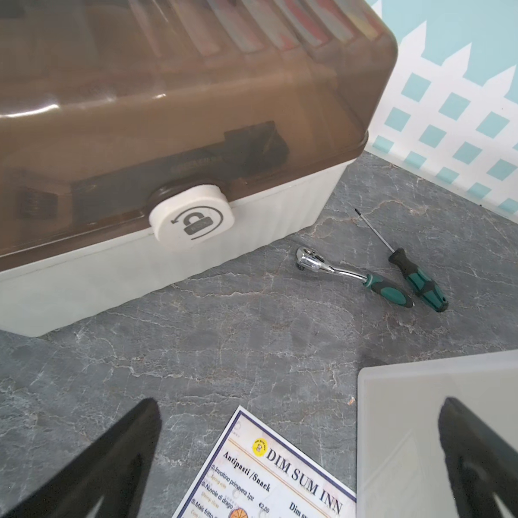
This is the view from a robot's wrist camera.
Q: How far away along the pointing direction is the screwdriver near <426, 288> from the gripper fingertips (inches)? Number only.
A: 9
Q: You're trying to reach the screwdriver near <426, 288>. Move left or right?
A: right
